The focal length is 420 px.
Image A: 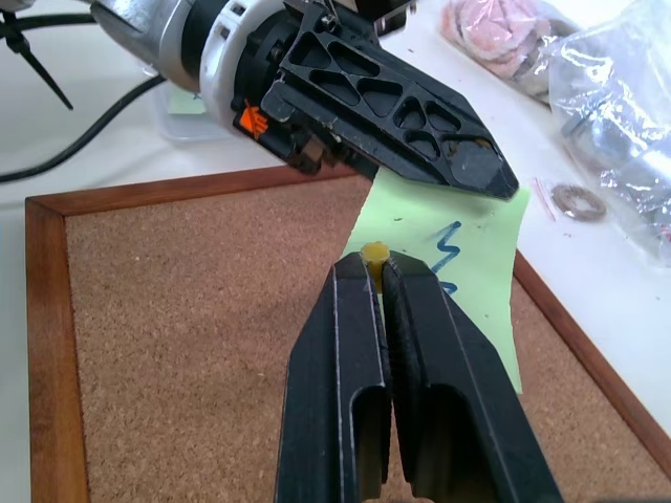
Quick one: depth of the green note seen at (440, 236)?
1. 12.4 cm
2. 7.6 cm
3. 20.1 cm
1
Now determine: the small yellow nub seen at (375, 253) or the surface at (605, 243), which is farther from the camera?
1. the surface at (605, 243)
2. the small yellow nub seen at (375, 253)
1
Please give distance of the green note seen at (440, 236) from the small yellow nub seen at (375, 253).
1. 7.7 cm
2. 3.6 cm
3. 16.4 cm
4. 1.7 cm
2
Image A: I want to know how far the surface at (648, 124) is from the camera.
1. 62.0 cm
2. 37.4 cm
2
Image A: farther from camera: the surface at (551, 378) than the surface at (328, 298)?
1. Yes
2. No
1
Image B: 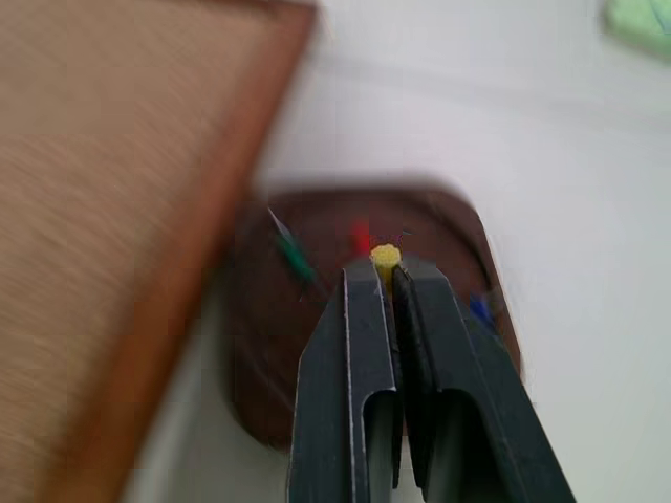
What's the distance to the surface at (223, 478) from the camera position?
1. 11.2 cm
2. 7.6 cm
1
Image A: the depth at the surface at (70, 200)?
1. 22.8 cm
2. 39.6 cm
1
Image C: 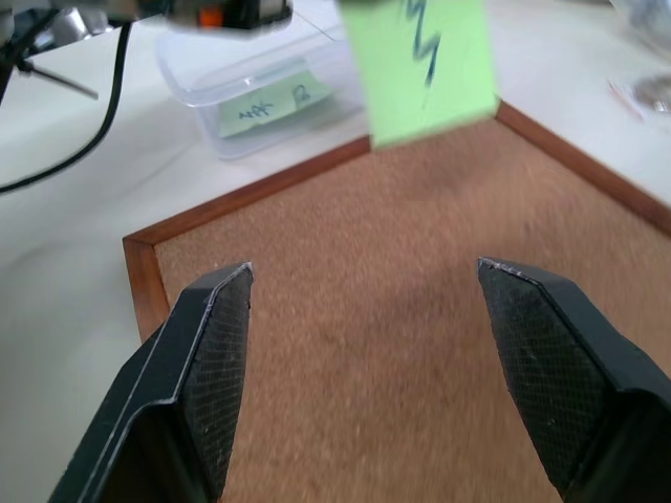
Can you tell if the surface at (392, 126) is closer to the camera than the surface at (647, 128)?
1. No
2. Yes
2
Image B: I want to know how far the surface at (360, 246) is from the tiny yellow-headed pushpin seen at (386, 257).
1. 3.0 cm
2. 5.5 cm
2
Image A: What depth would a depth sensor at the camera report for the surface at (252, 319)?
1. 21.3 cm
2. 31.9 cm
1
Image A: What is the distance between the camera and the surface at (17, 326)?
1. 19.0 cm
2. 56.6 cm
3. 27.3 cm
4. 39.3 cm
1
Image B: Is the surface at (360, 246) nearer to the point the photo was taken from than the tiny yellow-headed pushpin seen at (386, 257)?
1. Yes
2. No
2
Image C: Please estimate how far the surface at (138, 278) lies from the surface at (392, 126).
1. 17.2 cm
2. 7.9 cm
1
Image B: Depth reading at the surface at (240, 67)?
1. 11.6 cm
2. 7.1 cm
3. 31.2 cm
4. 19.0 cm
4
